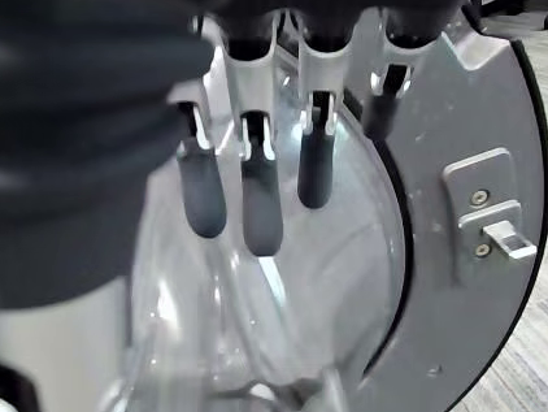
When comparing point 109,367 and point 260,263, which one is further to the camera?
point 260,263

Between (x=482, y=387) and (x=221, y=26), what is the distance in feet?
2.410

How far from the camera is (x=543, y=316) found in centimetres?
72.2

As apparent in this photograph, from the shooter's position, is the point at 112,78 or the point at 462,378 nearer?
the point at 112,78

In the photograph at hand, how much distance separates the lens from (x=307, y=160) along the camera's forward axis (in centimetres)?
15.9

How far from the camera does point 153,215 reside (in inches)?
7.45

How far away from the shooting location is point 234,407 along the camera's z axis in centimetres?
18.1

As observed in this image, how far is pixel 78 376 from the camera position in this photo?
0.079m

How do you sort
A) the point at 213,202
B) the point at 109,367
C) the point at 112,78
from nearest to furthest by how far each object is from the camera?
the point at 112,78
the point at 109,367
the point at 213,202

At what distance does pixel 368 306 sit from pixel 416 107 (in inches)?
4.00

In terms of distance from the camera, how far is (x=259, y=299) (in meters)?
0.195

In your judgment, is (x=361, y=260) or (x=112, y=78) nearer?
(x=112, y=78)

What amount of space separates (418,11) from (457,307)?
0.184 meters

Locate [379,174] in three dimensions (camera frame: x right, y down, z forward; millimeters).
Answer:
(53, -16, 201)

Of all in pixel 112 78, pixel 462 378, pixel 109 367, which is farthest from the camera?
pixel 462 378

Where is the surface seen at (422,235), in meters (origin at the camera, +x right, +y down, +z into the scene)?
(0.078, 0.016, 0.206)

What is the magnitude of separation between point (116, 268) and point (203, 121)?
90mm

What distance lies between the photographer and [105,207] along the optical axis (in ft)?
0.218

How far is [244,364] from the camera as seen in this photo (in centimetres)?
19.1

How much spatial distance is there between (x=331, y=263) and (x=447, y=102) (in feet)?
0.320

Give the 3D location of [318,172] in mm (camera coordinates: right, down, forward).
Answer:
(18, -13, 161)

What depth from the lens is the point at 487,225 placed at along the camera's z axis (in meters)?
0.206

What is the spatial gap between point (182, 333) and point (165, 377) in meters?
0.020
